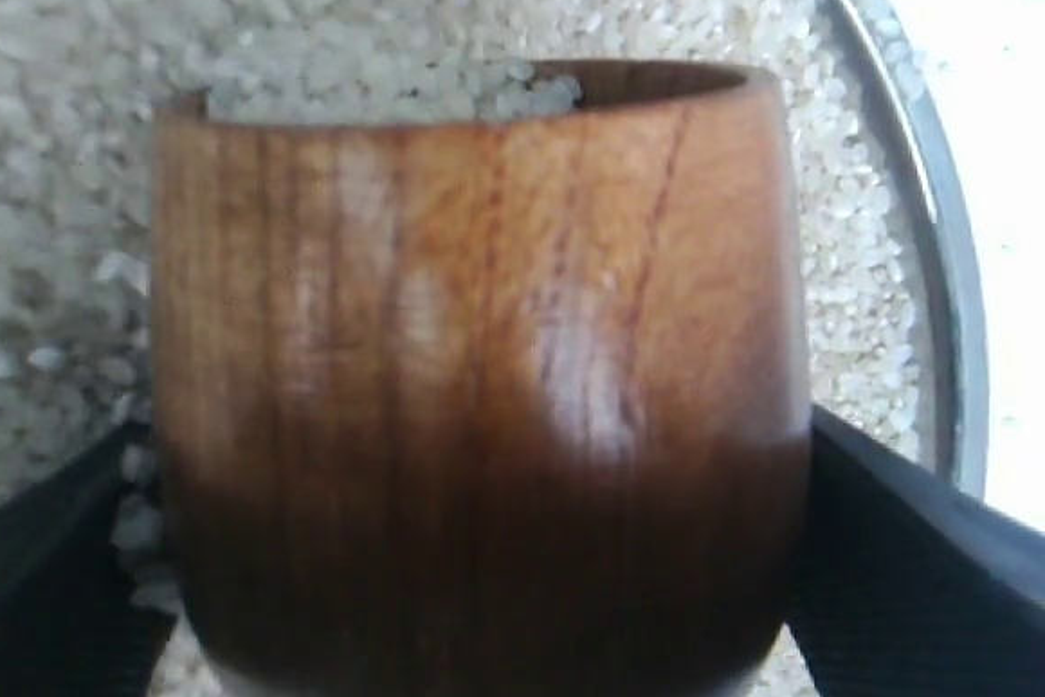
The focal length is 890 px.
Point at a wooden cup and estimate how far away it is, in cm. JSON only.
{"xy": [481, 373], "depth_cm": 6.8}
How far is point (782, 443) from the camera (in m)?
0.085
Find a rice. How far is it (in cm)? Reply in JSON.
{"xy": [58, 4], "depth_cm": 11.2}
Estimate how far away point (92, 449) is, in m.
0.100
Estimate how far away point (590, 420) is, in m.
0.071
